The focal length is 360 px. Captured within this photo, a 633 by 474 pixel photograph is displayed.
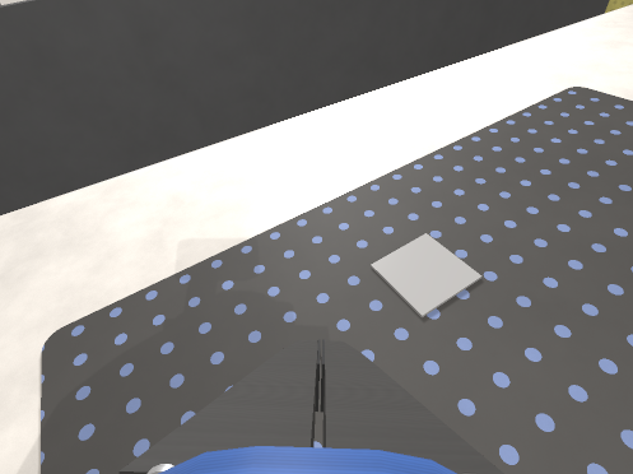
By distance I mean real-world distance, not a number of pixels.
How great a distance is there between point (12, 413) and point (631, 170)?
577mm

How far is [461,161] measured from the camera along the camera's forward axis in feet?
1.317

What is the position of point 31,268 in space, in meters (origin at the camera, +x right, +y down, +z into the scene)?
(-0.288, 0.032, 0.367)

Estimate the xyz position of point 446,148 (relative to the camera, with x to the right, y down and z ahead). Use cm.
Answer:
(15.7, -10.6, 42.4)

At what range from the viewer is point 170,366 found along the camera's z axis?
0.265 meters

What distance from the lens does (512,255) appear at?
0.297 m

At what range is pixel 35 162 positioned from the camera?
22.61 inches

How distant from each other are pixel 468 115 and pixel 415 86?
4.89 inches

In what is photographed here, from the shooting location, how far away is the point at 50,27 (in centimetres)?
48.7

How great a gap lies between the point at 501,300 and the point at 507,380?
6.3cm

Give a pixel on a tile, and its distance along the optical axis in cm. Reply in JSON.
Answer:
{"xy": [426, 274], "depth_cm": 29.1}

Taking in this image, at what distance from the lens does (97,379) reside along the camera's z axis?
0.266 m

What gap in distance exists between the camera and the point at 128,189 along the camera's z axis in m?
0.451

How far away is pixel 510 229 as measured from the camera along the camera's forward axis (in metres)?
0.318
